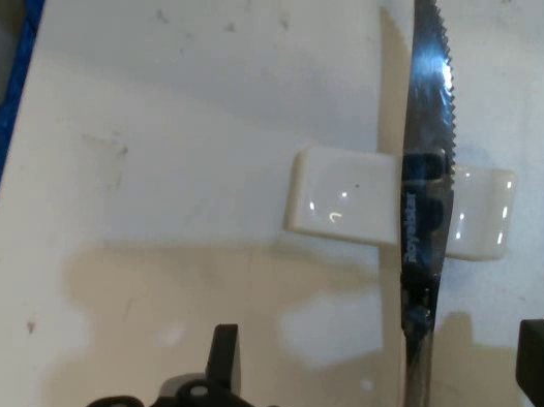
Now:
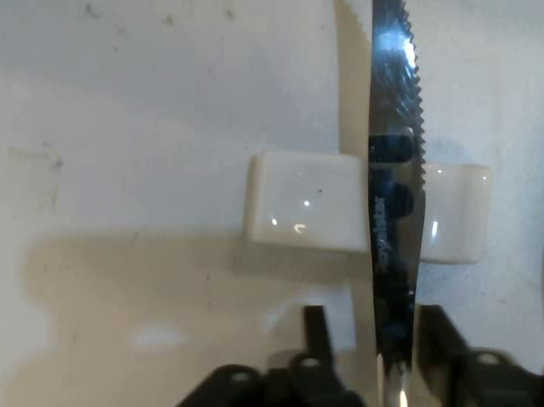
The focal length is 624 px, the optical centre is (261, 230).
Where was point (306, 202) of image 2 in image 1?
[344, 194]
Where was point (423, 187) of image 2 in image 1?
[452, 187]
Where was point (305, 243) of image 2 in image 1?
[340, 232]
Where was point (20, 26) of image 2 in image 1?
[98, 27]
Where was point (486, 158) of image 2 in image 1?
[513, 165]
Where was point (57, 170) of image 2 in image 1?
[123, 156]
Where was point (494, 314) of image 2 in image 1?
[513, 309]
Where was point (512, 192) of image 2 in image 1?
[535, 197]
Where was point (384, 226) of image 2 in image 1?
[413, 220]
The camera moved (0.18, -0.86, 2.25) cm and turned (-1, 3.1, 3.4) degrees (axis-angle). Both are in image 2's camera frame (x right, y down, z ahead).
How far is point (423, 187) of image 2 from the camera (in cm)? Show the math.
In image 1: (452, 187)
Lens distortion: small
Without the rotation = (452, 187) rotated by (1, -3.1, -3.4) degrees = (413, 167)
Shift in y = 167 - 187 = -20 px
Pixels from centre = 167 - 230 = -63 px
Depth = (focal length * move down - pixels from centre * move ahead) / shift = (624 * (-0.86) - (-63) * 2.25) / (-20) = (-536.64 - (-141.75)) / (-20) = -394.89 / (-20) = 19.7 cm
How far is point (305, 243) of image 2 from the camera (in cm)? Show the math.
In image 1: (340, 232)
Lens distortion: small
Without the rotation = (340, 232) rotated by (1, -3.1, -3.4) degrees = (306, 217)
Shift in y = 217 - 243 = -26 px
Pixels from centre = 217 - 230 = -13 px
Depth = (focal length * move down - pixels from centre * move ahead) / shift = (624 * (-0.86) - (-13) * 2.25) / (-26) = (-536.64 - (-29.25)) / (-26) = -507.39 / (-26) = 19.5 cm
